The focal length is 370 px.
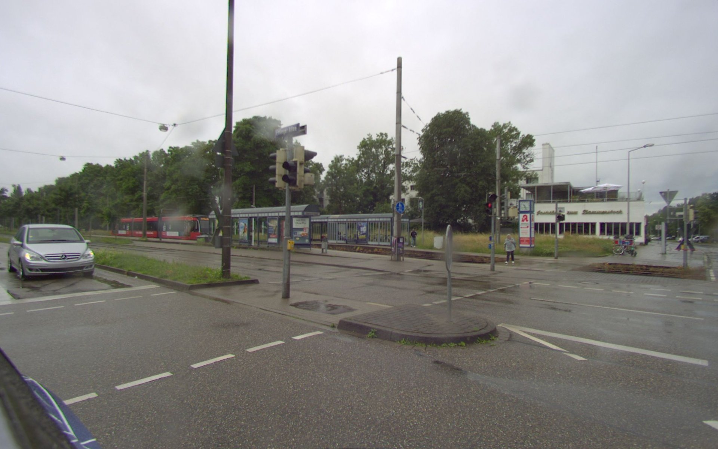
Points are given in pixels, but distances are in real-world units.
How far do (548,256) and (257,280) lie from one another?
70.3 feet

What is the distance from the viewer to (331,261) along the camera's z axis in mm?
20256

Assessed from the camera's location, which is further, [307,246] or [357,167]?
[357,167]

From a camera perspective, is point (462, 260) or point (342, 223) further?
point (342, 223)

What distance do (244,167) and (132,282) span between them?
47.2 meters

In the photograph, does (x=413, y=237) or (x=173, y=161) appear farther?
(x=173, y=161)

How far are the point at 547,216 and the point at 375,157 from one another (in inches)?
1351

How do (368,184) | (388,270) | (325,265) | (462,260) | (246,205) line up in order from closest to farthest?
1. (388,270)
2. (325,265)
3. (462,260)
4. (246,205)
5. (368,184)

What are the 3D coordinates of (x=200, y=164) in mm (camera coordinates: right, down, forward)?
(-27829, -10323, 67753)

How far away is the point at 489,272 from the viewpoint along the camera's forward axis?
1576cm

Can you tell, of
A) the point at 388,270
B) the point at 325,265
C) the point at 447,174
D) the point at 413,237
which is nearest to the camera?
the point at 388,270

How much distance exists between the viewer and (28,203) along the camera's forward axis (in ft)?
225

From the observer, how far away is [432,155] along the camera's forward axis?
2020 inches

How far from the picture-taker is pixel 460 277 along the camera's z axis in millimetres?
13623

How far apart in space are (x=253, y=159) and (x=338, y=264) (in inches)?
1618

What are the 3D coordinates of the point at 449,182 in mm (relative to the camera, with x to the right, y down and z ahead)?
(13217, -5497, 51284)

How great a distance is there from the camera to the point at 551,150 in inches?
2862

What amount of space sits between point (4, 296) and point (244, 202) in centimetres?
4912

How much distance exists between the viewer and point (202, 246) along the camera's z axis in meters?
33.7

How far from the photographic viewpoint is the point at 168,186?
71.4 meters

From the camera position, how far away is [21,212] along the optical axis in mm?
79007

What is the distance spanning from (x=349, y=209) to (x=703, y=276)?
165 ft

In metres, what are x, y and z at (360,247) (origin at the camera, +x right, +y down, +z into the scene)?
(0.63, 2.04, 32.83)
